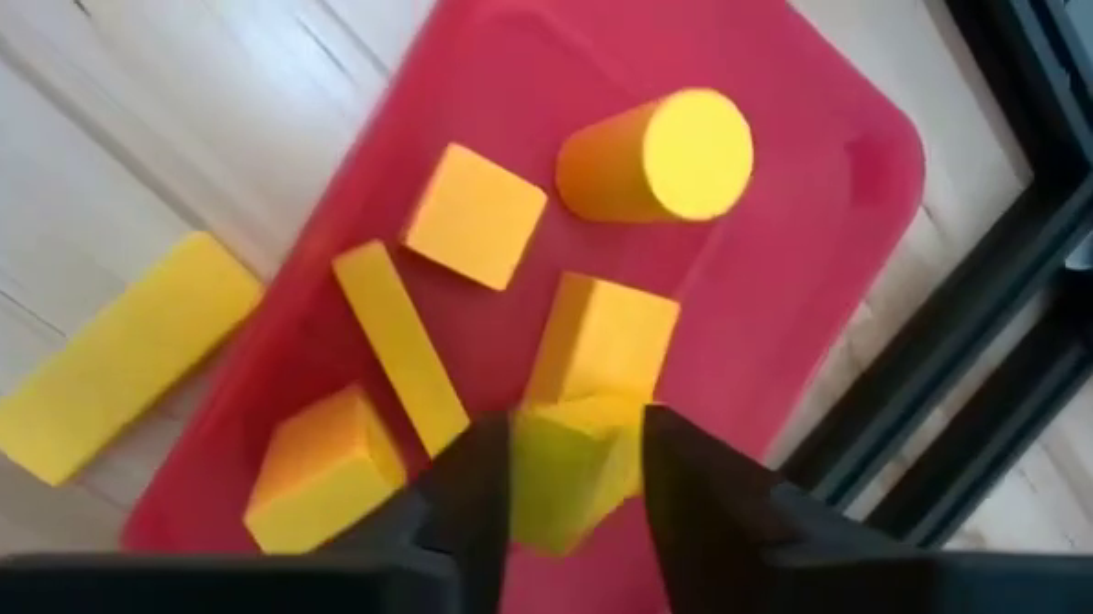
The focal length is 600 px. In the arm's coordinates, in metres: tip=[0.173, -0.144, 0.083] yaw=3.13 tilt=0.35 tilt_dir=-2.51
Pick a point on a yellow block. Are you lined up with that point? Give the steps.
Yellow block: at (563, 473)
Spot straight below the gripper: (573, 433)
Error right in the picture ≈ -0.004 m
Error up in the picture ≈ -0.005 m
Picture right, in the arm's axes = (cos(yaw), sin(yaw)) = (cos(3.13), sin(3.13)) = (-1.000, 0.012)
Picture up, in the arm's axes = (-sin(yaw), cos(yaw)) = (-0.012, -1.000)
Move = error right × picture right + error up × picture up = -0.004 × (-1.000, 0.012) + (-0.005) × (-0.012, -1.000) = (0.004, 0.005) m
Goal = tip + move = (0.173, -0.144) + (0.004, 0.005) = (0.177, -0.139) m
Distance to move = √(0.004² + 0.005²) = 0.006 m
Lined up (within 0.02 m)? 0.006 < 0.02, so yes
